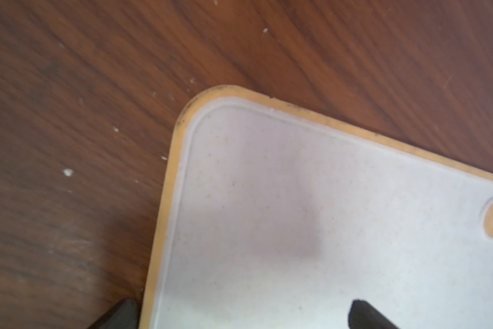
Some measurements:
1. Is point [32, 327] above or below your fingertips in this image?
Below.
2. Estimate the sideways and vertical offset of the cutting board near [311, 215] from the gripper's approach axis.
3.6 centimeters to the right, then 2.0 centimeters up.
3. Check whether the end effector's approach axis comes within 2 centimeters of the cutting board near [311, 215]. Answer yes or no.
No.
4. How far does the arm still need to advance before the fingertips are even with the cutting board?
Roughly 3.0 centimeters.
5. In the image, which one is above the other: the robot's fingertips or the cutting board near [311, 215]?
The cutting board near [311, 215].
